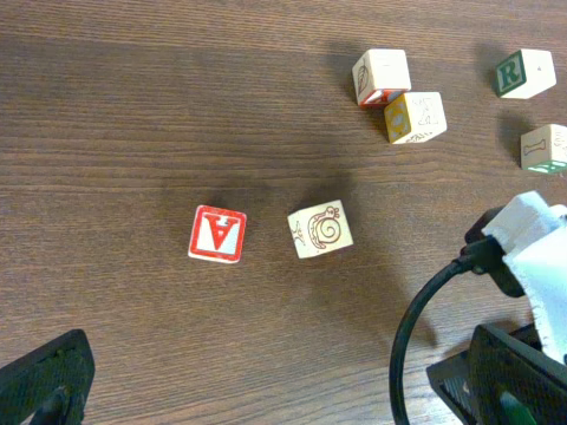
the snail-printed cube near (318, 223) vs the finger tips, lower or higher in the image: Higher.
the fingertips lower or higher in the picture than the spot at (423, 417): Higher.
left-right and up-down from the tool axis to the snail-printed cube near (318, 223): 2.3cm right and 4.1cm down.
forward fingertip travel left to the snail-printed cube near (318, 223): 14.6cm.
